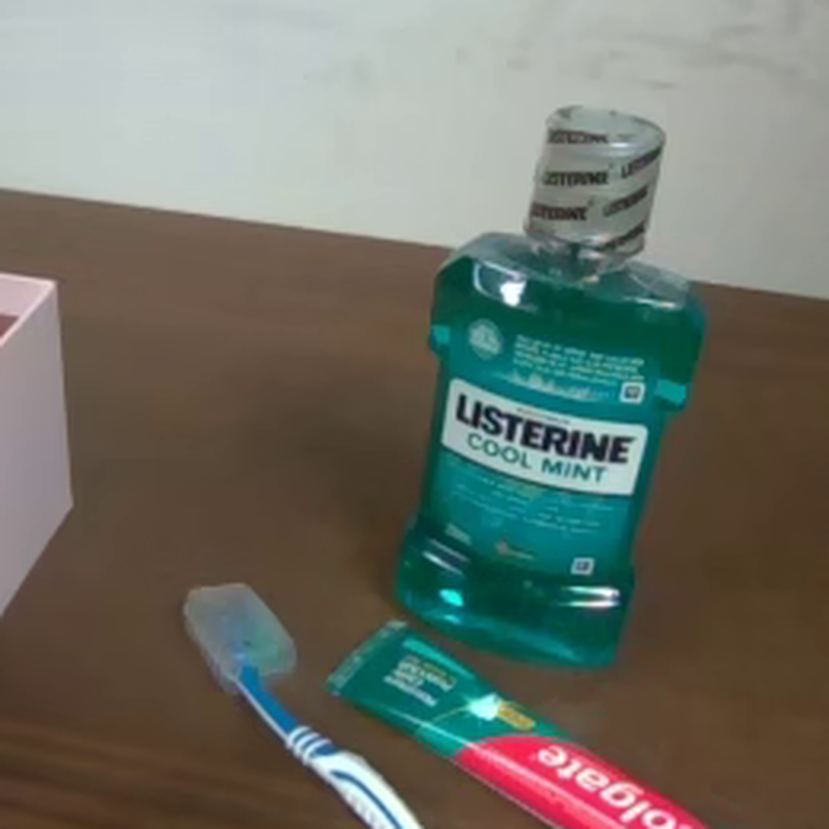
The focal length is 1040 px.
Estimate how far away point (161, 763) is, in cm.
29.1
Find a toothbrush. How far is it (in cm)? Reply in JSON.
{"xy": [231, 623], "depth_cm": 32.8}
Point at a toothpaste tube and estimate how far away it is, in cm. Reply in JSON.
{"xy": [400, 680], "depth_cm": 31.2}
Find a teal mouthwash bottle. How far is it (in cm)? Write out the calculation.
Location: (565, 320)
Edges: (436, 350), (677, 411)
Size in the image = sqrt((677 - 436)**2 + (411 - 350)**2) = 249 px
Physical size ~ 7.0 cm
Depth = focal length * physical size / size in the image = 1040 * 7.0 / 249 = 29.2 cm
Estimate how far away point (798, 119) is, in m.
0.58
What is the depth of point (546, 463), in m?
0.30
